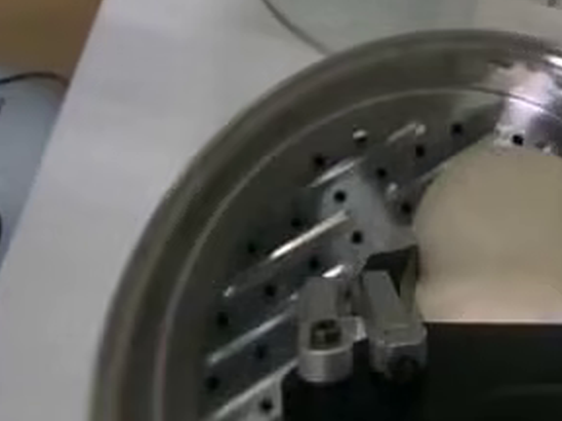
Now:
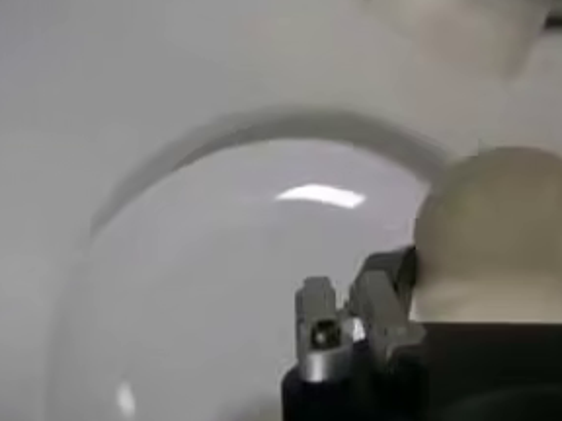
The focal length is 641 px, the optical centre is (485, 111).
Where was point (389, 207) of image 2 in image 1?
out of view
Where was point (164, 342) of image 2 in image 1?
out of view
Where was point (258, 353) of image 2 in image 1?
out of view
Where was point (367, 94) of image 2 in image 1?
out of view
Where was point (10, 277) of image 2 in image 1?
out of view
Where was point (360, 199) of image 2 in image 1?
out of view
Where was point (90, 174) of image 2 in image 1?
out of view
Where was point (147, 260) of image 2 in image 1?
out of view
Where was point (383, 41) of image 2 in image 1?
out of view
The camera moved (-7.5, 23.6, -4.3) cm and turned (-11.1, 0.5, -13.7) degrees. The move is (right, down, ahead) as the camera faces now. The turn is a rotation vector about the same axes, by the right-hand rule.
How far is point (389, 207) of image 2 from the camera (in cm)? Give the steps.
Match in image 1: out of view, so can't triangulate
Depth by eye ≈ 49.0 cm
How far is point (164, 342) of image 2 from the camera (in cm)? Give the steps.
Match in image 1: out of view, so can't triangulate
Depth by eye ≈ 44.8 cm
